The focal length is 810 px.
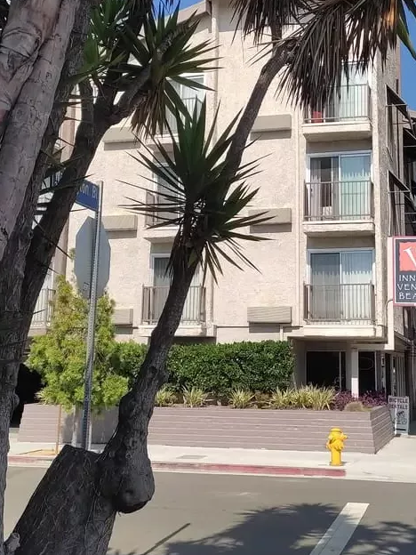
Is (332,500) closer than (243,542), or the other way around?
(243,542)

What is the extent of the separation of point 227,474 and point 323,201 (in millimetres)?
10898

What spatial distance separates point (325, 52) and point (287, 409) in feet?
48.6

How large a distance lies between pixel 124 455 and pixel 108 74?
8.53ft

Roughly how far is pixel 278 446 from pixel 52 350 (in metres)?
5.70

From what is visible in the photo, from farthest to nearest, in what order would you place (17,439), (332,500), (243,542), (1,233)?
(17,439)
(332,500)
(243,542)
(1,233)

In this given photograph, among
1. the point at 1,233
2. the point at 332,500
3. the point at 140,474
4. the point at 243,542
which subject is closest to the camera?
the point at 1,233

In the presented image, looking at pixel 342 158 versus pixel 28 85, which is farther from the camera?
pixel 342 158

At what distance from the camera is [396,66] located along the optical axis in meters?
30.0

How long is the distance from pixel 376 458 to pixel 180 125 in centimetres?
1430

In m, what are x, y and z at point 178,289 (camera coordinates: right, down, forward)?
(-0.19, 0.07, 5.26)

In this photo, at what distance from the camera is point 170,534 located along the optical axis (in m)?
10.4

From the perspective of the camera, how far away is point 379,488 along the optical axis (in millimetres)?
13814

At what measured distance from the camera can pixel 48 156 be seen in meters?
4.03

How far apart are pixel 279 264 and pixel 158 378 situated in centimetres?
1937

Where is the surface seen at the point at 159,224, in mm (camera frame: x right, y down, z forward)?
(-318, -352, 5340)

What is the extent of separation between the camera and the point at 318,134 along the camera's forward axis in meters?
24.1

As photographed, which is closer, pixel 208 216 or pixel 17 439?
pixel 208 216

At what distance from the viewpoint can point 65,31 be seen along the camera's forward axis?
9.39 feet

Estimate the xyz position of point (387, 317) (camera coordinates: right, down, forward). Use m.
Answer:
(5.26, 1.18, 23.63)

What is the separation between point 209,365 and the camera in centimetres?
2204

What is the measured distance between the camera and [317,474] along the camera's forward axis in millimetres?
15707

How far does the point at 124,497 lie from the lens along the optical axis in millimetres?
4619
